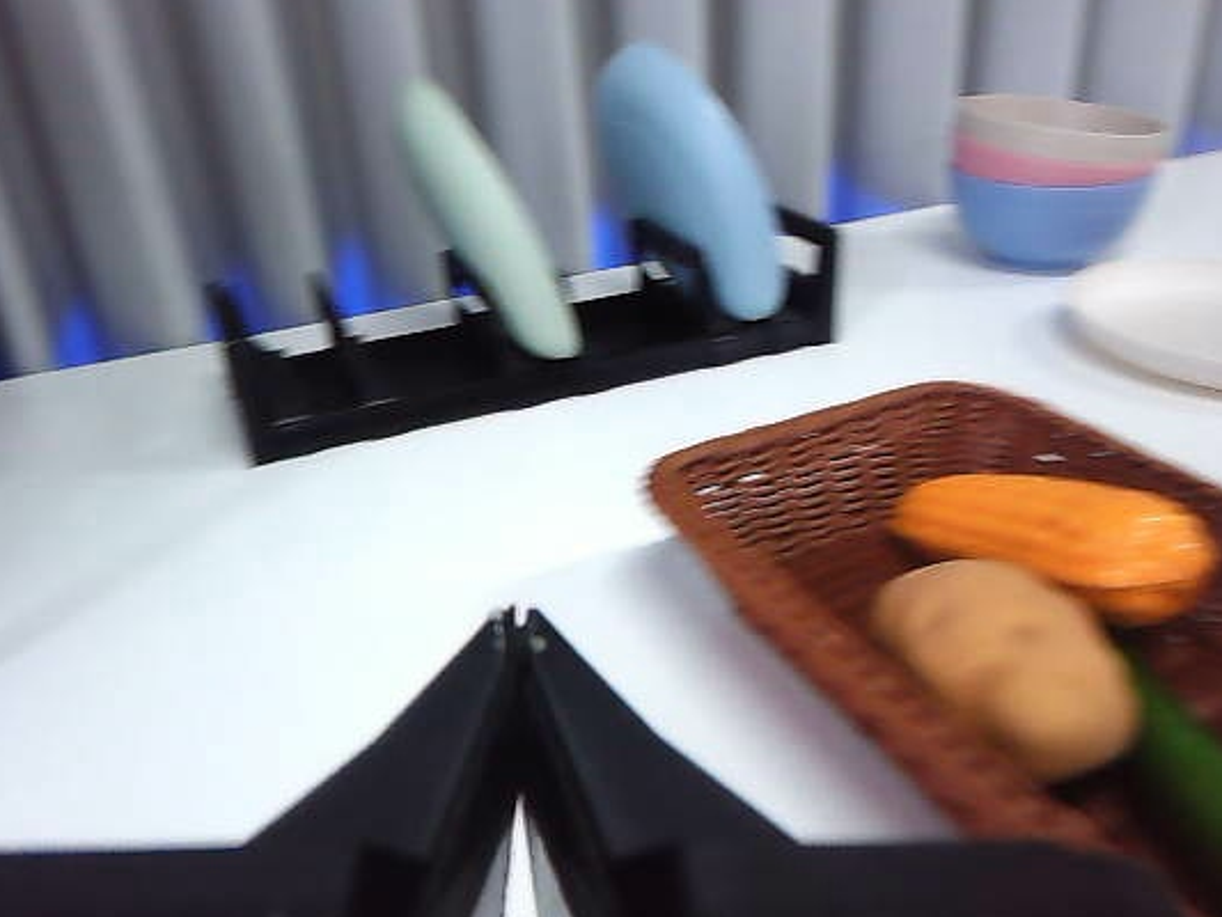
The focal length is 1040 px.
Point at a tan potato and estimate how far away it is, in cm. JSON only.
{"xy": [1016, 652], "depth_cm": 31.0}
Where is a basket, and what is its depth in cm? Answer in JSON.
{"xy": [782, 507], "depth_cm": 46.5}
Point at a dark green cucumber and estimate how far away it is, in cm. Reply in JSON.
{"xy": [1179, 759], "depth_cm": 31.0}
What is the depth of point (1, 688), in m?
0.444
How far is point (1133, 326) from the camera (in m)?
0.684
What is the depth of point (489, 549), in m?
0.514
